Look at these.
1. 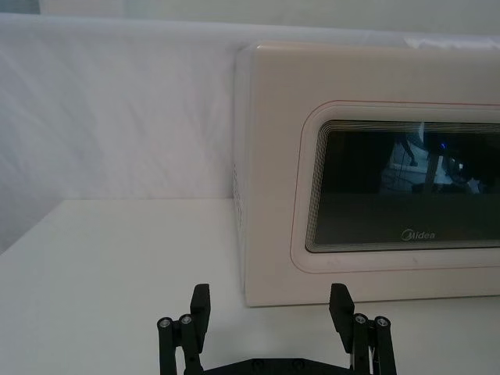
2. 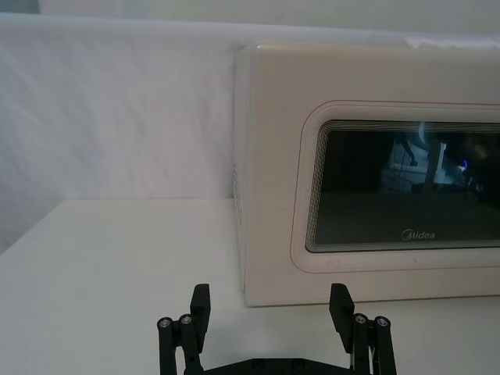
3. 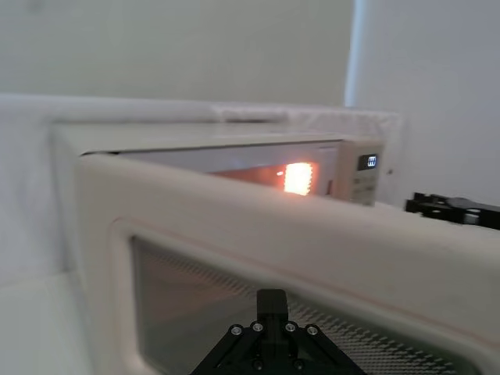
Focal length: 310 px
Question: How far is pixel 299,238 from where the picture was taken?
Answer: about 16.9 centimetres

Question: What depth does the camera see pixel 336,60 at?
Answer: about 105.4 centimetres

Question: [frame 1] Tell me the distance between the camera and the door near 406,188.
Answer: about 27.6 centimetres

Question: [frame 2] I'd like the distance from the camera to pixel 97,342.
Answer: about 28.7 centimetres

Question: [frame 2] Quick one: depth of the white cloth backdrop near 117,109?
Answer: about 49.9 centimetres

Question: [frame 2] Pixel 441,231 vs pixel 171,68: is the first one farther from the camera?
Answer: no

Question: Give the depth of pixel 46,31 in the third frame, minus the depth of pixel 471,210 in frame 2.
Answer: 23.7 centimetres

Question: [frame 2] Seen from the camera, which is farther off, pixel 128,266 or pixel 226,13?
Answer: pixel 226,13

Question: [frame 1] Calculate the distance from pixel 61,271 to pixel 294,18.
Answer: about 55.7 centimetres

